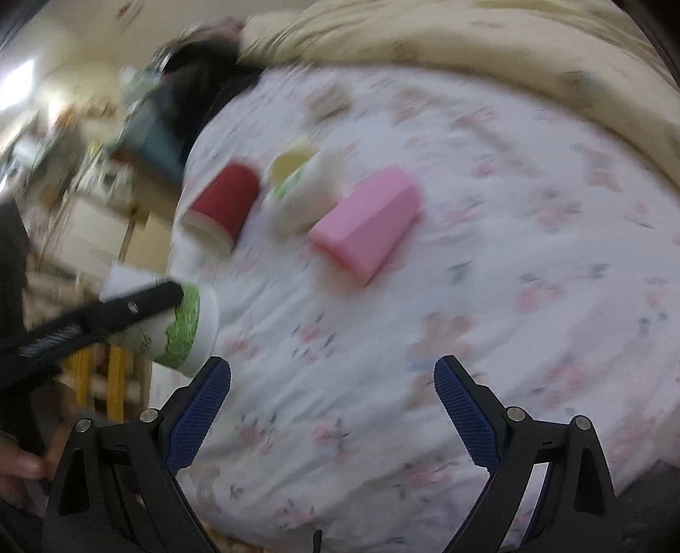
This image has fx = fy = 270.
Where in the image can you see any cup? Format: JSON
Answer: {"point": [185, 331]}
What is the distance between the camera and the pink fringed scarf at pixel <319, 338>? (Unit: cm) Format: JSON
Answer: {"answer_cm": null}
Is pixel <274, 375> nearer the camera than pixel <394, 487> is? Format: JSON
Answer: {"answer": false}
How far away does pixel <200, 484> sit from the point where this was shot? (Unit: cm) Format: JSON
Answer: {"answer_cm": 20.2}
